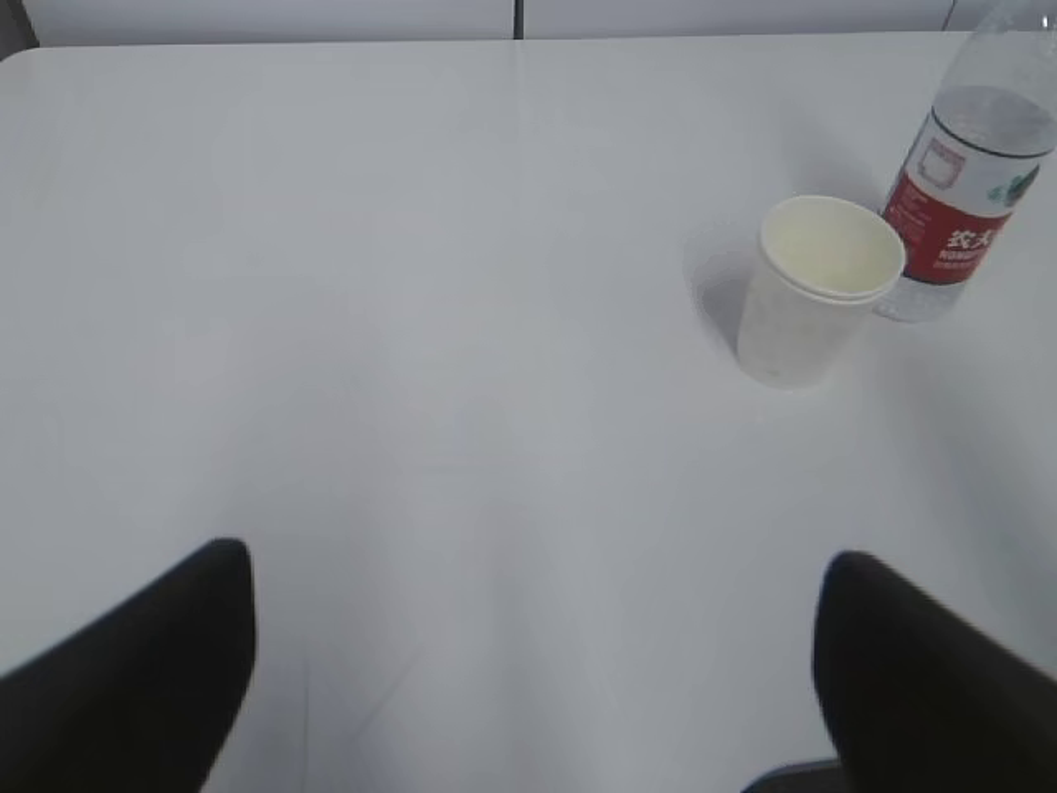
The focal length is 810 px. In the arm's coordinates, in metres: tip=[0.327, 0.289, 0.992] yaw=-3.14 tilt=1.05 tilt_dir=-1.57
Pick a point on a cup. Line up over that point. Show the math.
Cup: pixel (818, 289)
Spot straight below the gripper: below the image
Error right in the image ≈ 0.130 m
Error up in the image ≈ 0.217 m
Image right, in the arm's axes = (cos(yaw), sin(yaw)) = (cos(-3.14), sin(-3.14)) = (-1.000, -0.002)
Image up, in the arm's axes = (-sin(yaw), cos(yaw)) = (0.002, -1.000)
Move = error right · image right + error up · image up = 0.130 · (-1.000, -0.002) + 0.217 · (0.002, -1.000) = (-0.130, -0.217) m
Target = tip + move = (0.327, 0.289) + (-0.130, -0.217) = (0.197, 0.072) m
Length of the move = √((-0.130)² + (-0.217)²) = 0.253 m
Lined up before moving (within 0.02 m)? 0.253 ≥ 0.02, so no
